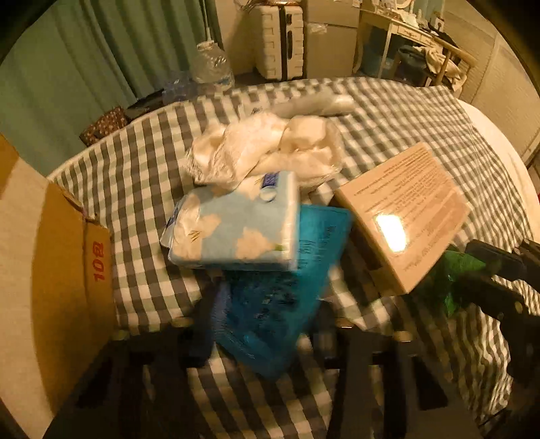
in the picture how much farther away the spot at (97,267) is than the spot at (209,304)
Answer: About 0.025m
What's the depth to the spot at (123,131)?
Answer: About 0.173m
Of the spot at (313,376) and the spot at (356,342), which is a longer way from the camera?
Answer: The spot at (313,376)
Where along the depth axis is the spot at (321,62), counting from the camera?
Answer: About 1.043m
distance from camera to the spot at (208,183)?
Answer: About 0.112m
